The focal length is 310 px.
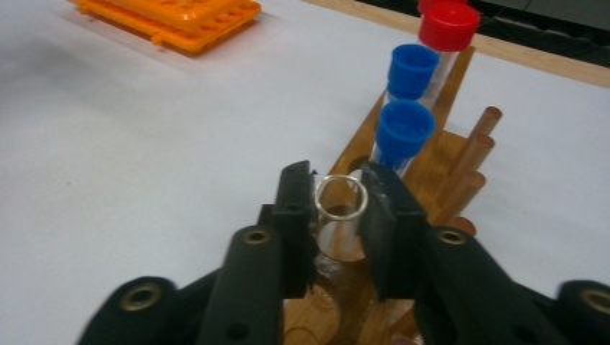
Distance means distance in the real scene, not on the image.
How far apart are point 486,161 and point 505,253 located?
0.269 feet

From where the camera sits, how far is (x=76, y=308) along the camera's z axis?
171mm

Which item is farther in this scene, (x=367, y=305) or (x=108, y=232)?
(x=108, y=232)

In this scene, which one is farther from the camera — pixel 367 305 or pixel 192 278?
pixel 192 278

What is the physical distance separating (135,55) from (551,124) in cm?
42.4

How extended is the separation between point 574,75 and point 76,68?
22.13 inches

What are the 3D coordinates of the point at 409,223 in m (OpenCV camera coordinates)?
(0.024, 0.012, 0.072)

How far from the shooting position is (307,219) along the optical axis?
0.08 metres

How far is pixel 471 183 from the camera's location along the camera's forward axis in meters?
0.14

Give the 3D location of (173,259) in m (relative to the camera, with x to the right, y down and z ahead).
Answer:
(-0.080, 0.054, 0.191)

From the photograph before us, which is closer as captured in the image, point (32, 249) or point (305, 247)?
point (305, 247)

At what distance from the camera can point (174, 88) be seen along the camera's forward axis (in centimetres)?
30.5

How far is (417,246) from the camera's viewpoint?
0.07 m

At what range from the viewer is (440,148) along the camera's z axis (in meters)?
0.24

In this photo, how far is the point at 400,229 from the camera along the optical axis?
0.238ft

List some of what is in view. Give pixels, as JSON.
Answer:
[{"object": "clear glass tube", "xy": [343, 197]}]

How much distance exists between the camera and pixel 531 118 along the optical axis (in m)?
0.29

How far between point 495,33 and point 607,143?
177.9 cm
